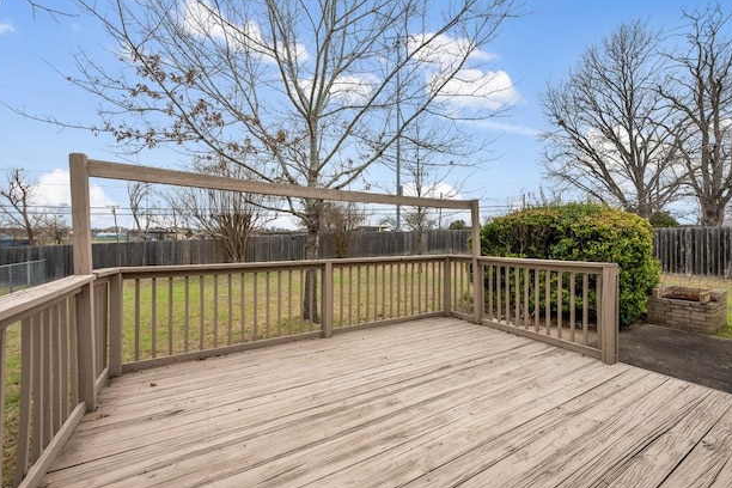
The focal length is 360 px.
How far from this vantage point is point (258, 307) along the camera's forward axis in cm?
655

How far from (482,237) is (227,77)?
4508 millimetres

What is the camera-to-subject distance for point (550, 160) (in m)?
12.4

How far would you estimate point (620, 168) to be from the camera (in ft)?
38.8

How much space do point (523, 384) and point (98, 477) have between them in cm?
256

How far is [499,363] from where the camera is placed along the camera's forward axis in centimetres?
306

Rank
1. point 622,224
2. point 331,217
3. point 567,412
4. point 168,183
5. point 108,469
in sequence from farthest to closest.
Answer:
point 331,217 → point 622,224 → point 168,183 → point 567,412 → point 108,469

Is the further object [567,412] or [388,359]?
[388,359]

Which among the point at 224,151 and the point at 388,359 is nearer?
the point at 388,359

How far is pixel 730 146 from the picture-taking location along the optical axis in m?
10.2

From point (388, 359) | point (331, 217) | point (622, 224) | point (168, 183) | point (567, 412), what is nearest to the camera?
point (567, 412)

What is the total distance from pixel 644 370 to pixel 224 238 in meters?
9.79

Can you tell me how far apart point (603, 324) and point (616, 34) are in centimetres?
1197

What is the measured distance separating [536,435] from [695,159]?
43.8 feet

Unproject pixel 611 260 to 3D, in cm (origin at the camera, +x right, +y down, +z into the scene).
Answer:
(307, 20, 439)

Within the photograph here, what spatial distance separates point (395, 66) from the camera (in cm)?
518

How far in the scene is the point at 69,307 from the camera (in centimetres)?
193

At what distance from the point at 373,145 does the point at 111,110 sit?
341 centimetres

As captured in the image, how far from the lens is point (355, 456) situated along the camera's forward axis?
1.78 metres

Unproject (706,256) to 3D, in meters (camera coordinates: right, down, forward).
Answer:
(8.50, 0.31, 8.75)

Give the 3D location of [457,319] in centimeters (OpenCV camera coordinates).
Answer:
(119, 99, 463)

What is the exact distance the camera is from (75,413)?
6.76 feet

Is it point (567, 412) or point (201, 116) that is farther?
point (201, 116)
